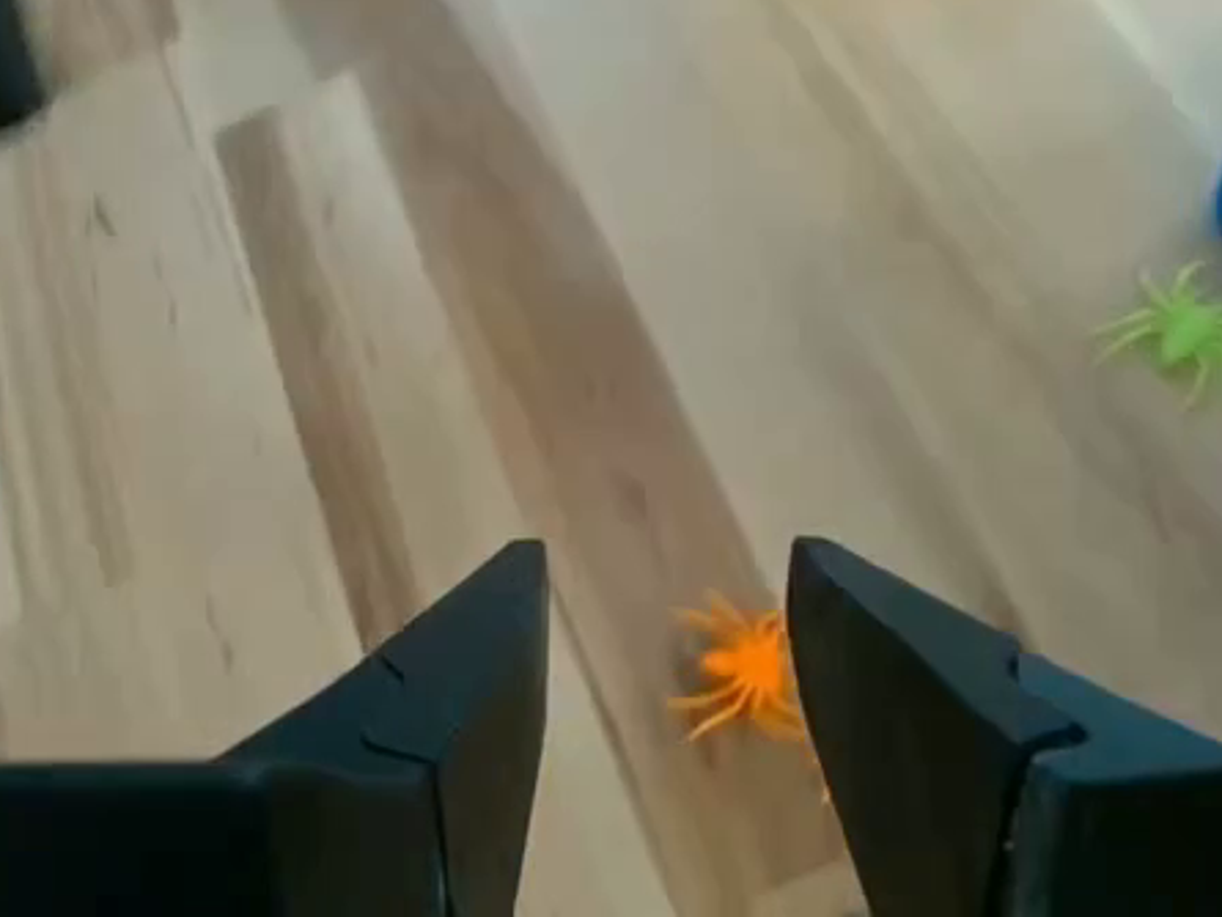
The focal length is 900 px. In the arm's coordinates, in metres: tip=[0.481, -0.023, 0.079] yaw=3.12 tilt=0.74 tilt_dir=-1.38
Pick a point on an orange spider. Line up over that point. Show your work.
Orange spider: at (745, 671)
Going straight down, the gripper lands at: (718, 653)
Error right in the picture ~ 0.005 m
Error up in the picture ~ -0.004 m
Picture right, in the arm's axes = (cos(yaw), sin(yaw)) = (cos(3.12), sin(3.12)) = (-1.000, 0.022)
Picture up, in the arm's axes = (-sin(yaw), cos(yaw)) = (-0.022, -1.000)
Move = error right * picture right + error up * picture up = 0.005 * (-1.000, 0.022) + (-0.004) * (-0.022, -1.000) = (-0.005, 0.004) m
Goal = tip + move = (0.481, -0.023) + (-0.005, 0.004) = (0.476, -0.019) m
Distance to move = sqrt((-0.005)**2 + 0.004**2) = 0.006 m
Already lined up (within 0.02 m)? 0.006 < 0.02, so yes
